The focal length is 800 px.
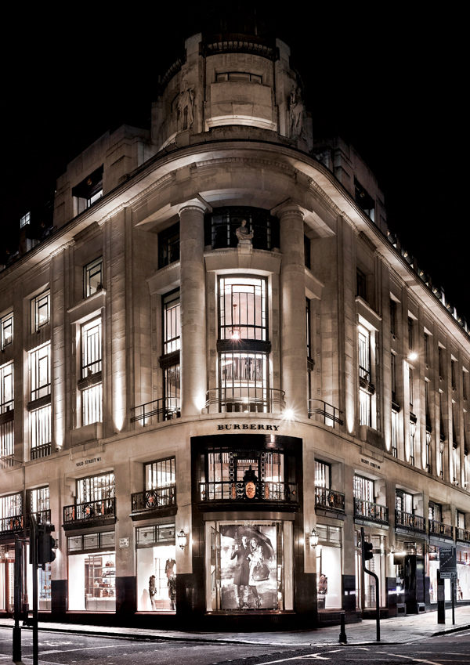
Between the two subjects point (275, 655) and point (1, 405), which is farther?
point (1, 405)

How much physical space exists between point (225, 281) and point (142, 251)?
6.11 m

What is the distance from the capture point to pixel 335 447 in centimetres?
4125

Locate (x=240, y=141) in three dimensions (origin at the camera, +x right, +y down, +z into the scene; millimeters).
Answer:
(248, -9296, 38969)

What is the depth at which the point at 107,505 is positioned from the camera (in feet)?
140

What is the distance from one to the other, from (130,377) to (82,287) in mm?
9099

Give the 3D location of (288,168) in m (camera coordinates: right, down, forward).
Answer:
(2.72, -8.33, 40.59)

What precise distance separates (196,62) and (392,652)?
3135 cm

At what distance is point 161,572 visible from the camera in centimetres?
3853

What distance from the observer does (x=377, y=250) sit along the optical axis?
169ft

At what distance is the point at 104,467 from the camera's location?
1700 inches

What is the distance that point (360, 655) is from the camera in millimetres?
23094

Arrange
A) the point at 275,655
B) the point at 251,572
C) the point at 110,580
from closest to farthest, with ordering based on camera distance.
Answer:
the point at 275,655 → the point at 251,572 → the point at 110,580

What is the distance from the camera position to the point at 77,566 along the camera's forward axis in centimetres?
4466

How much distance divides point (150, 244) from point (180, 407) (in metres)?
10.0

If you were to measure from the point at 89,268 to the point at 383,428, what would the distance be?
2054cm

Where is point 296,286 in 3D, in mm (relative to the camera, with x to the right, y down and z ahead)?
(3051, -2293, 39750)

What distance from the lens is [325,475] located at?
4203 cm

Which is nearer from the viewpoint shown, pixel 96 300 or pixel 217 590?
pixel 217 590

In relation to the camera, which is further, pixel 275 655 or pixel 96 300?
pixel 96 300

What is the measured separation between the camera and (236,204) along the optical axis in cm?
4125

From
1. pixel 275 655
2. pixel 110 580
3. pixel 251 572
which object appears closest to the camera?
pixel 275 655

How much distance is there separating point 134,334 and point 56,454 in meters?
10.1
